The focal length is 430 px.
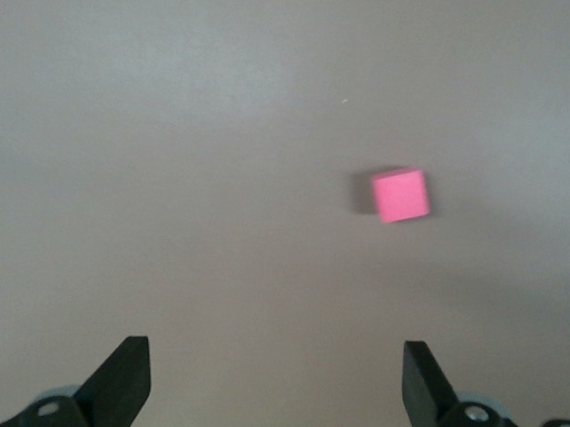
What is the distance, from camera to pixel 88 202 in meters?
0.670

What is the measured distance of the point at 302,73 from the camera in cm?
60.0

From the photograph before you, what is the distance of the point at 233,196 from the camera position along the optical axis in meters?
0.643

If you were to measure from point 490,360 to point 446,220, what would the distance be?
0.230 metres

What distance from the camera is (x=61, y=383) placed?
0.734 m

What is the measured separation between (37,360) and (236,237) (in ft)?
1.319

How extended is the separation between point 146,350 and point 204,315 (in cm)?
53.6

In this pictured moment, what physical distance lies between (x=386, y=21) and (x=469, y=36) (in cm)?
11.3

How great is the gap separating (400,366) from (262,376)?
0.710ft

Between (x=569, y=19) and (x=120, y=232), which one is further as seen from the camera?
(x=120, y=232)

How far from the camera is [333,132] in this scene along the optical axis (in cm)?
60.9

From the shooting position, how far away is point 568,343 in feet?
2.054

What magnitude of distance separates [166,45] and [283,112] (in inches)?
7.58

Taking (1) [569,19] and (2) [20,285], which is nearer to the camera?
(1) [569,19]

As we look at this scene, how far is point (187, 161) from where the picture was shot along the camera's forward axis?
0.641 m

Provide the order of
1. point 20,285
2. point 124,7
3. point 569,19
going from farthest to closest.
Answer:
point 20,285 > point 124,7 > point 569,19

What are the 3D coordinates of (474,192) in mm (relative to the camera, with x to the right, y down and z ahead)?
(271, -29, 602)

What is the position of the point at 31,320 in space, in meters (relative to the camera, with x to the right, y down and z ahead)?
(-0.410, 0.174, 0.719)

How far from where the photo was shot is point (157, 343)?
2.297ft

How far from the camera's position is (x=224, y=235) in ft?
2.149

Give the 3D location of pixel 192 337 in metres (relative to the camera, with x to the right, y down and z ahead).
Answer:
(-0.146, 0.195, 0.692)

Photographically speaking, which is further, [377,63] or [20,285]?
[20,285]

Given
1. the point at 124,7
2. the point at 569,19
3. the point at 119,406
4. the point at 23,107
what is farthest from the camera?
the point at 23,107
